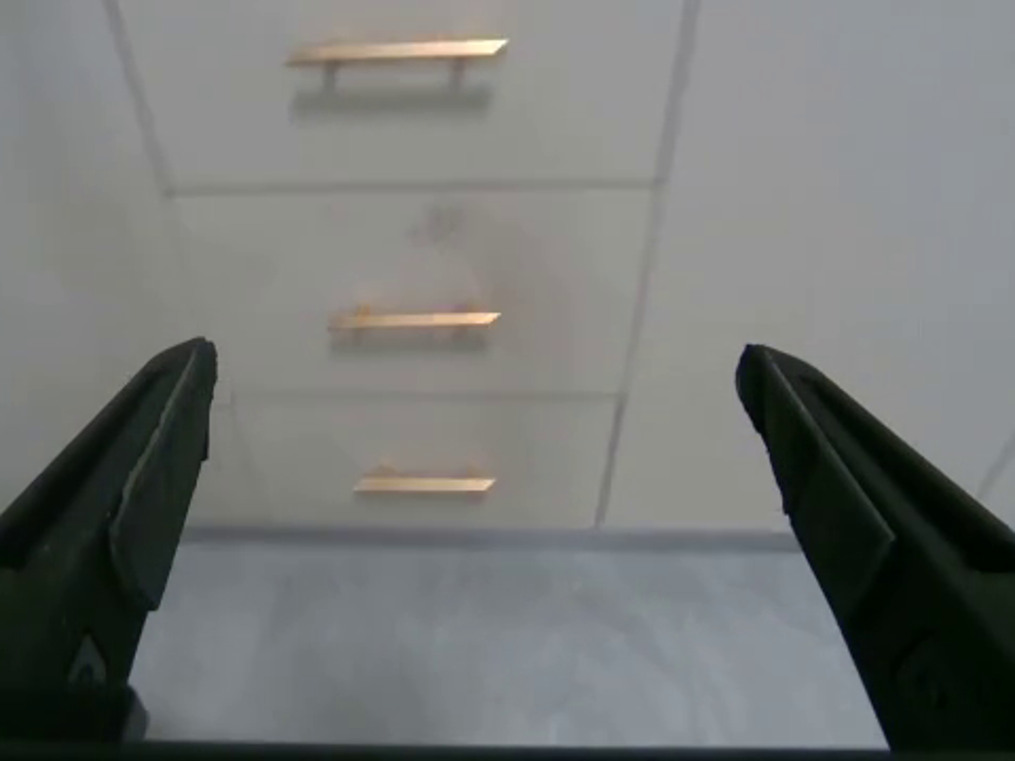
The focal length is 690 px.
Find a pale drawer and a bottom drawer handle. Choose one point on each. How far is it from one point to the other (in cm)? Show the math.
Pale drawer: at (548, 115), depth ≈ 53.2 cm
Bottom drawer handle: at (383, 483), depth ≈ 82.5 cm
Difference in the image plane ≈ 36.0 cm
Depth difference = 82.5 − 53.2 = 29.3 cm
Total distance = √(difference in the image plane² + depth difference²) = √(36.0² + 29.3²) = 46.4 cm
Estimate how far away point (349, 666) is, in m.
0.80
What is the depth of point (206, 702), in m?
0.78
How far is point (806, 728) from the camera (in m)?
0.73
